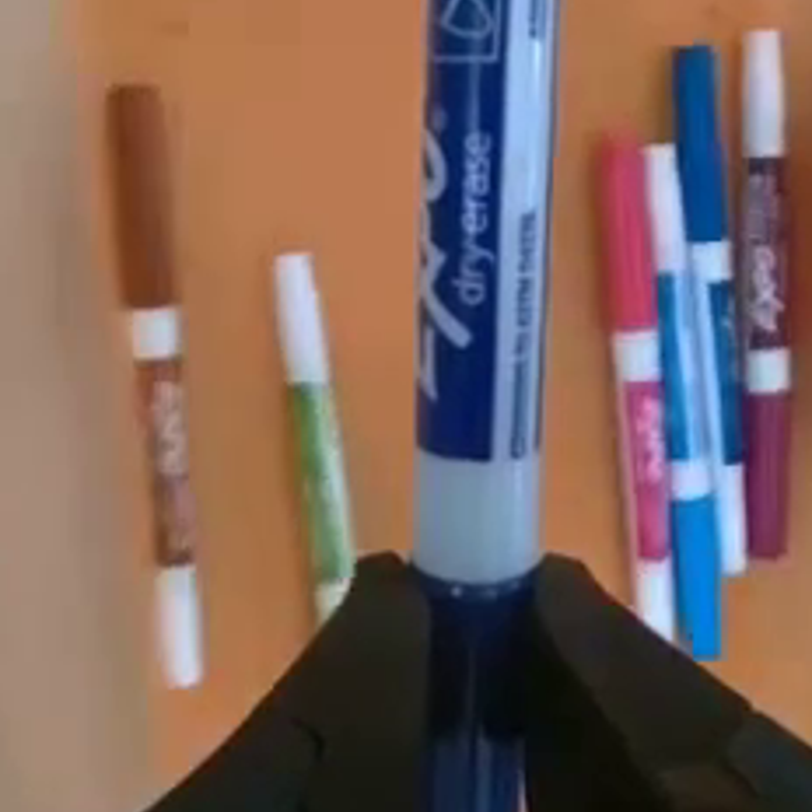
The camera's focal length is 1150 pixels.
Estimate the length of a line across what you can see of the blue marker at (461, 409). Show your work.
Real span ≈ 1.0 cm
Edge pixels: (417, 408), (539, 412)
Span in the image = √((539 − 417)² + (412 − 408)²) = 122 px
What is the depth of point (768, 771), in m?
0.067
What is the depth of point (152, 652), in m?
0.275
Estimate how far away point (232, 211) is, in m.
0.257
